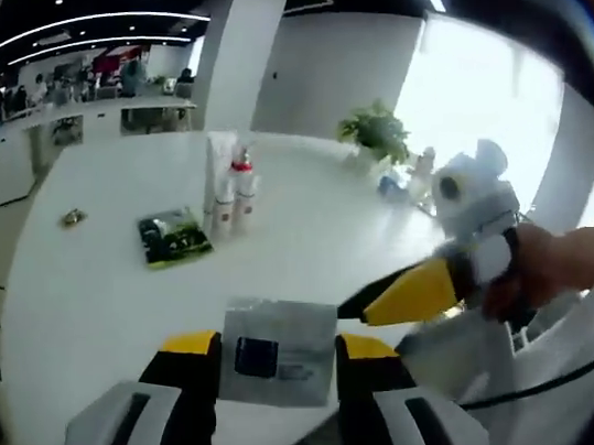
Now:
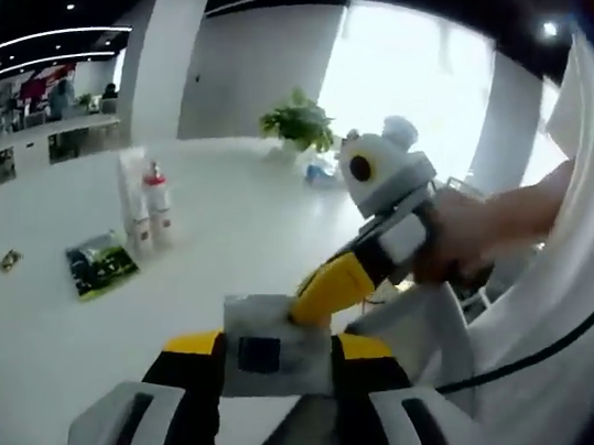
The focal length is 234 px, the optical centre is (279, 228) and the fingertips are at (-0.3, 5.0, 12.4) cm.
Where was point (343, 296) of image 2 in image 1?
[426, 306]
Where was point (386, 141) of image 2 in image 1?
[478, 165]
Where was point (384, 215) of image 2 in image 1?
[467, 237]
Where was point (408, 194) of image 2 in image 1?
[495, 219]
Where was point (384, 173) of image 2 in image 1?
[472, 196]
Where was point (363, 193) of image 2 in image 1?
[449, 212]
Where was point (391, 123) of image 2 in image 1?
[484, 149]
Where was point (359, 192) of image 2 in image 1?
[445, 210]
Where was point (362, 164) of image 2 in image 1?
[451, 184]
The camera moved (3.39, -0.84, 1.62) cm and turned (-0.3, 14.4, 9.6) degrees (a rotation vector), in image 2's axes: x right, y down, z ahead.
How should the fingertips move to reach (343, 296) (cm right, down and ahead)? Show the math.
In image 1: (426, 306)
Lens distortion: too large to triangulate
Depth by eye ≈ 12.0 cm
Right of the camera ≈ 3.5 cm
Down from the camera ≈ 3.7 cm
Offset = (right, down, depth) - fingertips = (3.5, 3.7, 12.0) - (-0.3, 5.0, 12.4) = (3.8, -1.3, -0.4) cm
Between the fingers? maybe
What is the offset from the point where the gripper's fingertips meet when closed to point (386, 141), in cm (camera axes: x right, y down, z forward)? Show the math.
In image 1: (478, 165)
Lens distortion: too large to triangulate
Depth by eye ≈ 16.8 cm
Right of the camera ≈ 8.8 cm
Down from the camera ≈ -7.2 cm
Offset = (right, down, depth) - fingertips = (8.8, -7.2, 16.8) - (-0.3, 5.0, 12.4) = (9.1, -12.2, 4.4) cm
Between the fingers? no
